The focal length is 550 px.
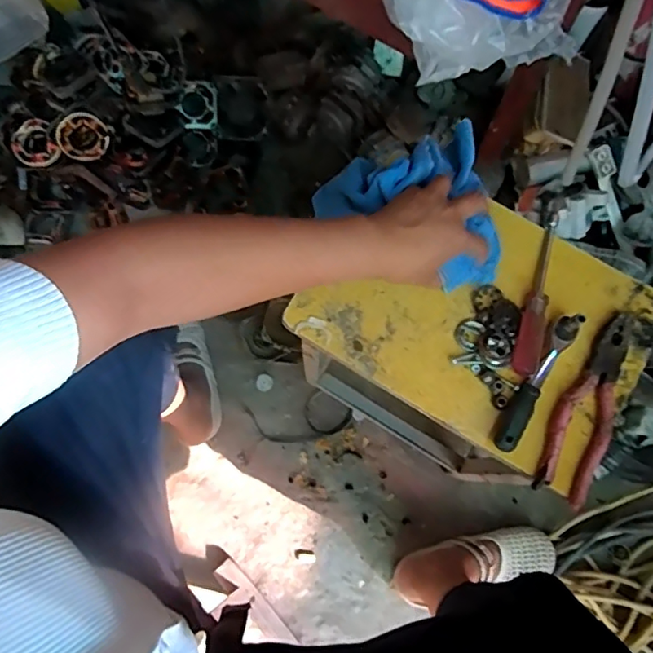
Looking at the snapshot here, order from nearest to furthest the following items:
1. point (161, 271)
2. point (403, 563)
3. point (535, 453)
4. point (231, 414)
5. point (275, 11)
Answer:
point (161, 271) < point (535, 453) < point (403, 563) < point (231, 414) < point (275, 11)

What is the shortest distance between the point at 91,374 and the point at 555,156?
2.675 feet

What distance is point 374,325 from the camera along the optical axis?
559 mm

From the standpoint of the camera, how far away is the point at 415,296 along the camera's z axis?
56.4cm

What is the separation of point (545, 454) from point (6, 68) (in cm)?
110.8

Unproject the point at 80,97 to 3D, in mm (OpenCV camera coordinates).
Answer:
(-403, -375, 905)

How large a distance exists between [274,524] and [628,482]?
0.597 m

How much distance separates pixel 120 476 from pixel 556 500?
0.730 meters

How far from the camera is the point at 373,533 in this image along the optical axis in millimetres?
906

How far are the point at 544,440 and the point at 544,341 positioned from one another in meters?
0.097

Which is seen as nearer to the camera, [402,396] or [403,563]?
[402,396]

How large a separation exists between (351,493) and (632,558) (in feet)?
1.539

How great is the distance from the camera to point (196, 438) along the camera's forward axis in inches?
33.98

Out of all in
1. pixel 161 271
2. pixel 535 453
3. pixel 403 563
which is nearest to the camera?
pixel 161 271

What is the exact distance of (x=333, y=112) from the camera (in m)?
1.047

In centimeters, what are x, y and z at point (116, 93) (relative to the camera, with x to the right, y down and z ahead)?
(-35.7, -39.7, 94.2)

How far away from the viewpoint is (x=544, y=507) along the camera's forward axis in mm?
930

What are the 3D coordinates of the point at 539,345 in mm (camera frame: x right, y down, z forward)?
(210, 19, 545)

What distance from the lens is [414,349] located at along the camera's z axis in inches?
21.77

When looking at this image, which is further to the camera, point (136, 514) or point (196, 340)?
point (196, 340)

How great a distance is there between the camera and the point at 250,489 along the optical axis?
0.919 metres

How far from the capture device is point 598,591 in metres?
0.867

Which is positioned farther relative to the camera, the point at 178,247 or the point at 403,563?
the point at 403,563
